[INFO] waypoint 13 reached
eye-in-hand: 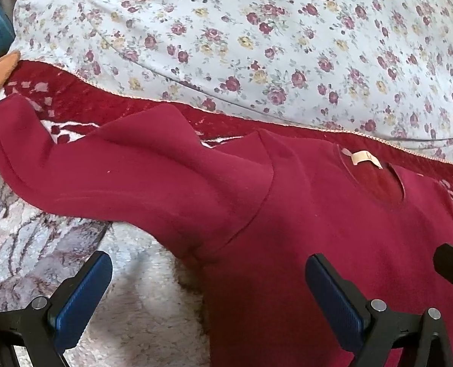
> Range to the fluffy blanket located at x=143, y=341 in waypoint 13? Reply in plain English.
Approximately 10.8 cm.
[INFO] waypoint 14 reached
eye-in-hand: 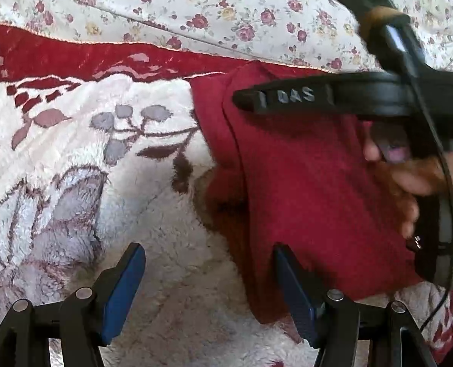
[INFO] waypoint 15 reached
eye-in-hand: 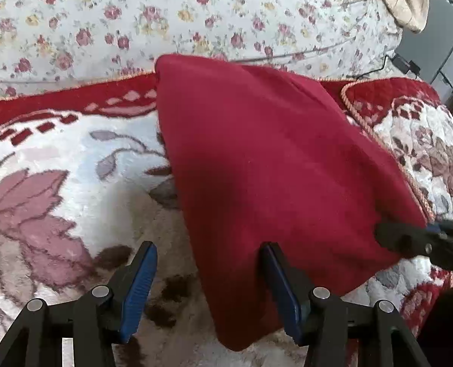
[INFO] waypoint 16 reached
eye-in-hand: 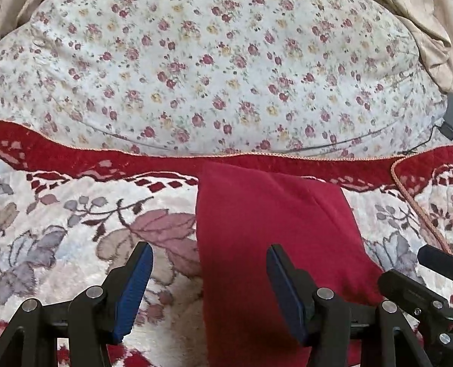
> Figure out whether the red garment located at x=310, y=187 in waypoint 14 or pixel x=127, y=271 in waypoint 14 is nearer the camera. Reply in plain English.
It looks like pixel x=127, y=271 in waypoint 14 is nearer.
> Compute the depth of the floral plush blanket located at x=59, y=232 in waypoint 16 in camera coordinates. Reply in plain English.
Somewhere near 25.8 cm.
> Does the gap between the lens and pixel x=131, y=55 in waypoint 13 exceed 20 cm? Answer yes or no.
Yes
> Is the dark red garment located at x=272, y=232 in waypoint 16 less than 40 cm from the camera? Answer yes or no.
Yes
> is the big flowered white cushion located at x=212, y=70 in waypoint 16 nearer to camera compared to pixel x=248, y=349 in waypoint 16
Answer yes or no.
No
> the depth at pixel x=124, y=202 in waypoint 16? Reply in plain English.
Estimated at 33.2 cm.
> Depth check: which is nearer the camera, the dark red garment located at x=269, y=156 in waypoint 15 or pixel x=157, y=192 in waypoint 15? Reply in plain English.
The dark red garment located at x=269, y=156 in waypoint 15 is the nearer one.
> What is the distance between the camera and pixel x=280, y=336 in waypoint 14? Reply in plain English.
11.7 cm, roughly.
